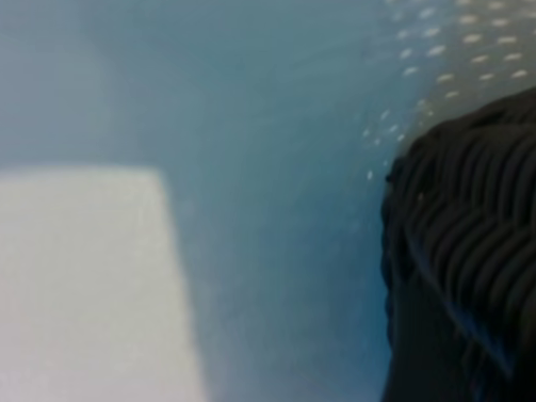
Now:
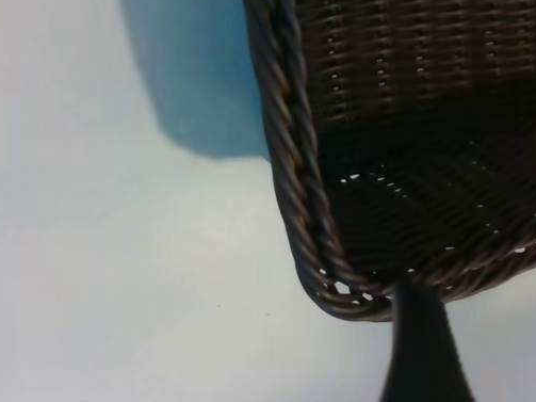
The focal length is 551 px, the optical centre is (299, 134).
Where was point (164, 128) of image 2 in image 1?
out of view
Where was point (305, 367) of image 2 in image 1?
out of view
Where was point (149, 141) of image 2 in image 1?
out of view
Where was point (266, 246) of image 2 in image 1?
out of view
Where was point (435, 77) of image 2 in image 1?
out of view
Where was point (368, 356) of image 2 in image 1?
out of view
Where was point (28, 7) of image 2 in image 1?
out of view
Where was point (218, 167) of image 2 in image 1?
out of view
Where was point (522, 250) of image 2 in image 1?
out of view
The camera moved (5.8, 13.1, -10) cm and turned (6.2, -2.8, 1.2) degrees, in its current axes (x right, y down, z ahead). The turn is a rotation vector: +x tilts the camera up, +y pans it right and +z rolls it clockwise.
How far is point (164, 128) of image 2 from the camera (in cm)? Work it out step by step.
In image 1: out of view, so can't triangulate
Depth ≈ 19.1 cm
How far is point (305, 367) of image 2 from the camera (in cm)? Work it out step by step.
In image 1: out of view, so can't triangulate
Depth ≈ 24.5 cm
